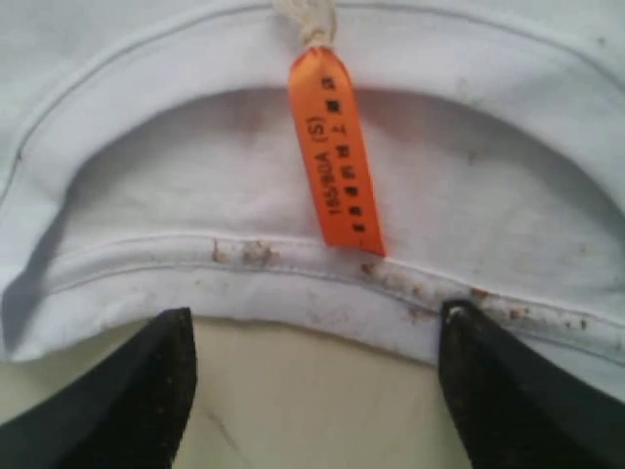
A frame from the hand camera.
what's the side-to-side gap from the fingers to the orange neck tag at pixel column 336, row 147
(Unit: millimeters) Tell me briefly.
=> Probably 4 millimeters to the right.
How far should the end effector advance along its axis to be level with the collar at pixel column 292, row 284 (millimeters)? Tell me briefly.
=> Approx. 10 millimeters.
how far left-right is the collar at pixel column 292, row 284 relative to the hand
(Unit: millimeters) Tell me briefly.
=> Probably 6 millimeters to the left.
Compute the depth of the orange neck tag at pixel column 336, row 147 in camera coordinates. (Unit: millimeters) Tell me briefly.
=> Around 102 millimeters.
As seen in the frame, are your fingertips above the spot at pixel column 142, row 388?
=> Yes.
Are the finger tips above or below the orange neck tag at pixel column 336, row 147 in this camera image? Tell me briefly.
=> The finger tips appear below the orange neck tag at pixel column 336, row 147 in the camera image.
